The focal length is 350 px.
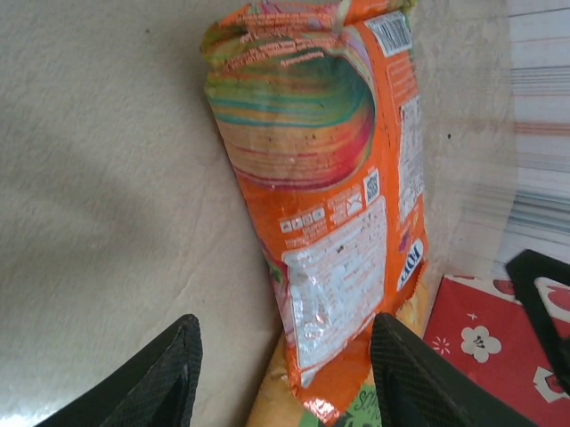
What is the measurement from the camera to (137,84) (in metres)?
0.09

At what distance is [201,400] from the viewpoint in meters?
0.14

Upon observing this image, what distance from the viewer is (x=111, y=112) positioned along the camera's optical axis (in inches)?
3.58

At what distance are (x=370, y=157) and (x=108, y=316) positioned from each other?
0.10 meters

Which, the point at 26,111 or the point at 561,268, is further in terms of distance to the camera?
the point at 561,268

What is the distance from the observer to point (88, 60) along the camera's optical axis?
0.276ft

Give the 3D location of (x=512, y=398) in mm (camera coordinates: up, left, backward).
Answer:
(-188, -233, -346)

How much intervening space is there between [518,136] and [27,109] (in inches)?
25.92

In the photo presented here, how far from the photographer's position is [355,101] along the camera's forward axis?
123 millimetres

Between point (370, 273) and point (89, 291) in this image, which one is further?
point (370, 273)

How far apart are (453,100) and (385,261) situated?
20.2 cm

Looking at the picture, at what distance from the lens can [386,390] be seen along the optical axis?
8.3 centimetres

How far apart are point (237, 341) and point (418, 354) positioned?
0.10 m

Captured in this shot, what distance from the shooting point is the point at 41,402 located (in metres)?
0.10

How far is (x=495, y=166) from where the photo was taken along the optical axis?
0.49 m

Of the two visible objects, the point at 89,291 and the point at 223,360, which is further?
the point at 223,360

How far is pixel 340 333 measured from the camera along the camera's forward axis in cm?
14.6

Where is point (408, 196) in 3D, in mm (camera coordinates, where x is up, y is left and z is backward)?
(8, -65, -177)

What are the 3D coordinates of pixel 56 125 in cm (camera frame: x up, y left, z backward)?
(2.0, 5.4, -8.2)

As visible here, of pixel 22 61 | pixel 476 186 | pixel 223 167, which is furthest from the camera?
pixel 476 186

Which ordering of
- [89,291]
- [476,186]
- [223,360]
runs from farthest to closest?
[476,186] > [223,360] > [89,291]

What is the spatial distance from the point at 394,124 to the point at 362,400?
0.15 m
